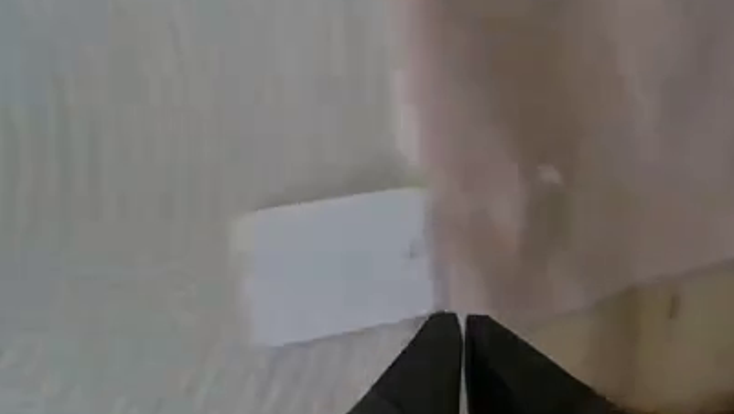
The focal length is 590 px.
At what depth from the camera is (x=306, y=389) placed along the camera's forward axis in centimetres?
16.1

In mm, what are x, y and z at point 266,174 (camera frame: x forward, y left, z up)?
(154, 25, 8)

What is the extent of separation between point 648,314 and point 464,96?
97 mm

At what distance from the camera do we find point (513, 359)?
8.2 centimetres

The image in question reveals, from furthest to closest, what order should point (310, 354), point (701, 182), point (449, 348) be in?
point (701, 182)
point (310, 354)
point (449, 348)

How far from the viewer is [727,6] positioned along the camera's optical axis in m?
0.188

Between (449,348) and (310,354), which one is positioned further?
(310,354)

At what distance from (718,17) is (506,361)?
16.5 cm

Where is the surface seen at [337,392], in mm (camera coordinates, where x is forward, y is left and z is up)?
(164, 8, -52)

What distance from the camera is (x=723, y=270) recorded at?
7.76 inches

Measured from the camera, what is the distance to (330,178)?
15.8 centimetres

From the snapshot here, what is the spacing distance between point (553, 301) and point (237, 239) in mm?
97

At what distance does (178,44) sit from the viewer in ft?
0.481

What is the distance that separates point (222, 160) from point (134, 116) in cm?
2.2

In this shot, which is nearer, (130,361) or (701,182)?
(130,361)

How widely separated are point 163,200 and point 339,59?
0.187 ft

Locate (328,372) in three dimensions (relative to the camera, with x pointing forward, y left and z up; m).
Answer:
(0.162, 0.010, -0.046)

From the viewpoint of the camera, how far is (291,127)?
0.509ft

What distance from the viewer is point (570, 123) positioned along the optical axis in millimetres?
177

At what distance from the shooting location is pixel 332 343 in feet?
0.532

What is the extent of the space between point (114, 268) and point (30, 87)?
0.148 feet

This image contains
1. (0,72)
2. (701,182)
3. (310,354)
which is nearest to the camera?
(0,72)

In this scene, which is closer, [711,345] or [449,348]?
[449,348]
